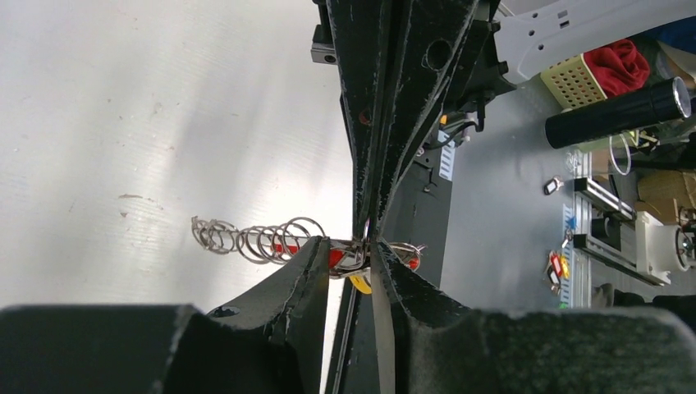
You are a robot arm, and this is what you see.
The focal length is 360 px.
Which is nearer to us in this shot, the spot at pixel <502, 280> or the spot at pixel <191, 174>?

The spot at pixel <191, 174>.

What's the depth to the spot at pixel <38, 24> (millimetres)? A rough figure will do.

290 mm.

Give me the range from the camera to the spot at pixel <17, 161>. Give it in millimetres. A rough figure will do.

271 mm.

